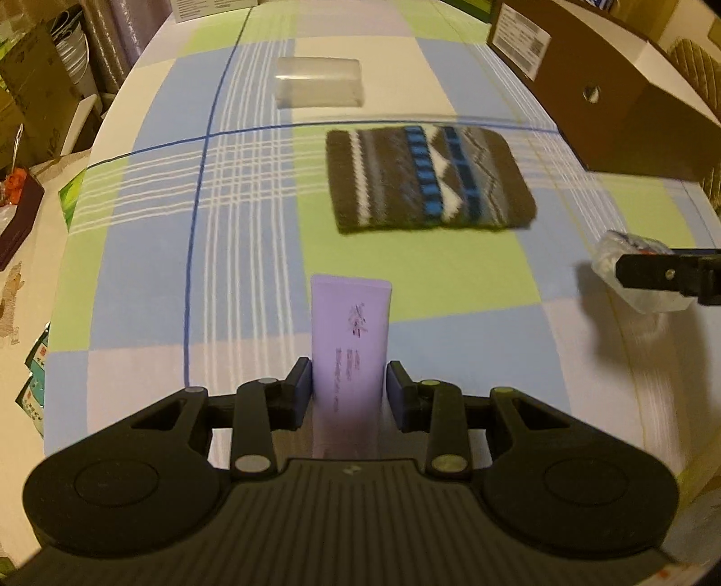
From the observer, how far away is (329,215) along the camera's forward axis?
0.704ft

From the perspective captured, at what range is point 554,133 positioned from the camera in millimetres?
277

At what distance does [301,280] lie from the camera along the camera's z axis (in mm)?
195

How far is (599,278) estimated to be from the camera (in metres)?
0.208

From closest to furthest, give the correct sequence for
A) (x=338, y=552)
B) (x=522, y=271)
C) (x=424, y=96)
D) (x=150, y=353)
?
1. (x=338, y=552)
2. (x=150, y=353)
3. (x=522, y=271)
4. (x=424, y=96)

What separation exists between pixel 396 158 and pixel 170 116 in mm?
216

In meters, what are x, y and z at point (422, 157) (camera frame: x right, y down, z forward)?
(0.047, -0.088, 0.215)

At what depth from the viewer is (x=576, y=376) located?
0.581 ft

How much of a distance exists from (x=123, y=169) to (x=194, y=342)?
0.176m

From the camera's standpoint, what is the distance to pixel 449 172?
21.1 cm

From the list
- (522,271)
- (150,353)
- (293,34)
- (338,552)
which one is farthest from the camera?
(293,34)

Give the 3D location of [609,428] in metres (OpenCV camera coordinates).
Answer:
(0.171, 0.095, 0.162)

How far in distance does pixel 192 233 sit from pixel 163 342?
0.247ft

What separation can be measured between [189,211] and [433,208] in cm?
16.4

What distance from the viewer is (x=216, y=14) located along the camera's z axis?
0.350m

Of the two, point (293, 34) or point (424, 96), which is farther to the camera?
point (293, 34)

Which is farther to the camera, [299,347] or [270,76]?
[270,76]

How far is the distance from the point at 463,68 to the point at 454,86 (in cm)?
5.0

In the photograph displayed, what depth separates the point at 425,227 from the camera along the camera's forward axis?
21.5 centimetres

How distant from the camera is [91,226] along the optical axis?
0.666 feet

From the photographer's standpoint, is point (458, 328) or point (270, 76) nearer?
point (458, 328)

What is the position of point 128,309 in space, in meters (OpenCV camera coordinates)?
(-0.144, 0.014, 0.180)

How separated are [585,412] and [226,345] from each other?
0.225m
